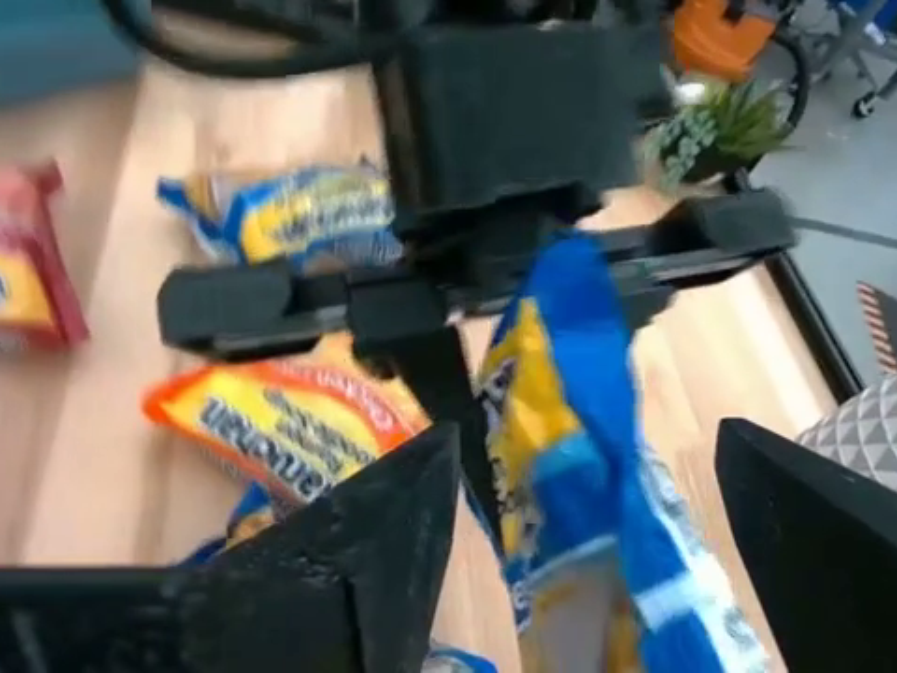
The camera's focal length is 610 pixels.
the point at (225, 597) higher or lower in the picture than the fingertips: lower
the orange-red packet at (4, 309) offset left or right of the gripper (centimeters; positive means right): -24.2
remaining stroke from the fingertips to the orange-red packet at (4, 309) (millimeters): 156
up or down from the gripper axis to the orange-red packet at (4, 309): down
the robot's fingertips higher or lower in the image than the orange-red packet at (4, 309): lower
